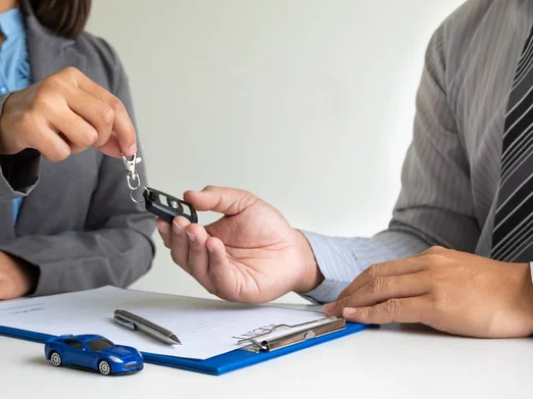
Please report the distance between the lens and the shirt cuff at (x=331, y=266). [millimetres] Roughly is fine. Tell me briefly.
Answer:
About 1014 millimeters from the camera.
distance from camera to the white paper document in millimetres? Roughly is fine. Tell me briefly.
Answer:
944 millimeters or so.
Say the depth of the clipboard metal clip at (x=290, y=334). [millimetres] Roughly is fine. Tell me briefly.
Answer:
I'd say 838 millimeters.
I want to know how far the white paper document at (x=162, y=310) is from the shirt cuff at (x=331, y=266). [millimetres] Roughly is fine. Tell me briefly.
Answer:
Just about 164 millimeters.
